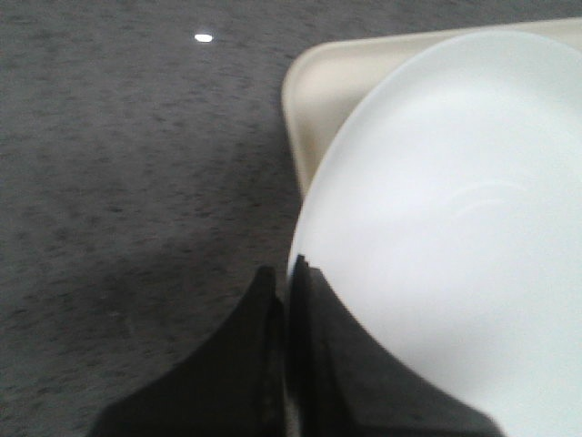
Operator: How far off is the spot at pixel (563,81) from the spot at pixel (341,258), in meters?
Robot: 0.110 metres
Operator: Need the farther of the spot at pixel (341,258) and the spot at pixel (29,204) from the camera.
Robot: the spot at pixel (29,204)
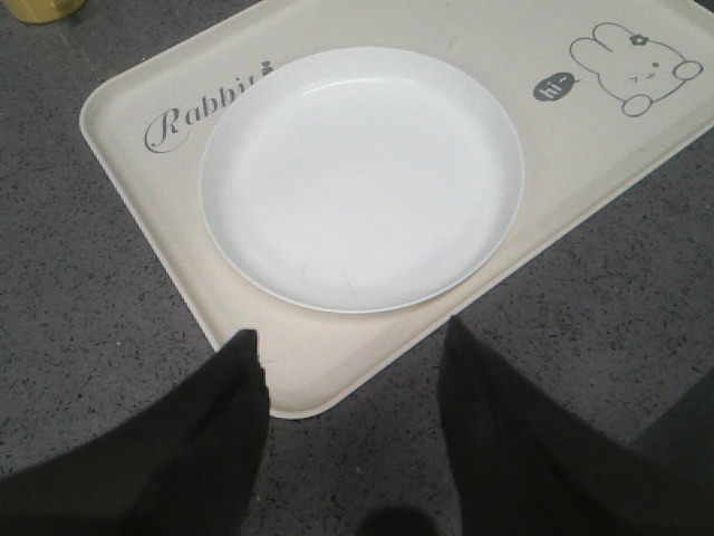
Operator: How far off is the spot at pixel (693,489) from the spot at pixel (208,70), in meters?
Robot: 0.379 metres
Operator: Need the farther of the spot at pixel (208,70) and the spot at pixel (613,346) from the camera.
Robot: the spot at pixel (208,70)
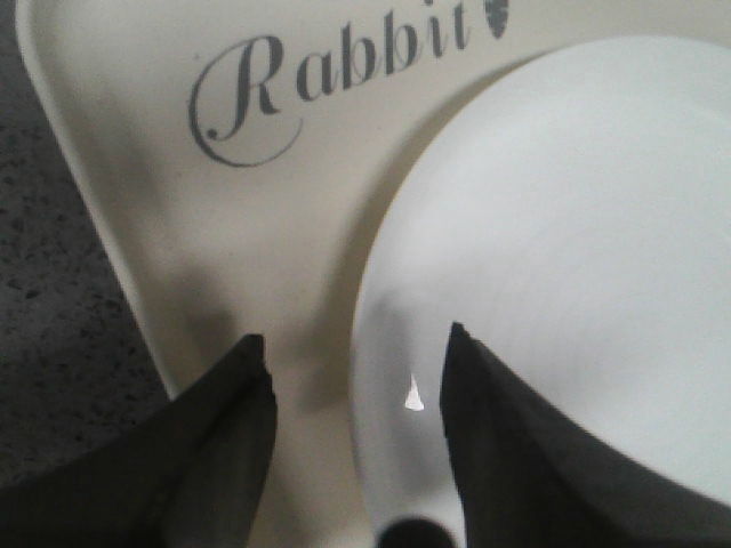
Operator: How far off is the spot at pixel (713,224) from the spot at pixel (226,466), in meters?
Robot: 0.162 metres
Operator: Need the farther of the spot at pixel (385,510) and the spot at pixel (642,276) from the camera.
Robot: the spot at pixel (642,276)
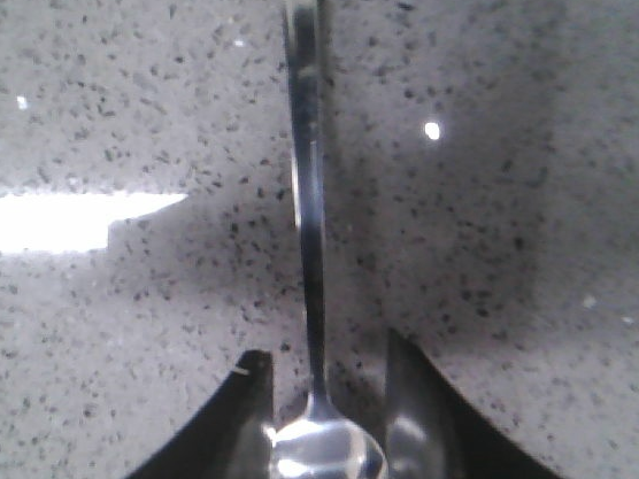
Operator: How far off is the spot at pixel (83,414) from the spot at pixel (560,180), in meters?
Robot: 0.138 metres
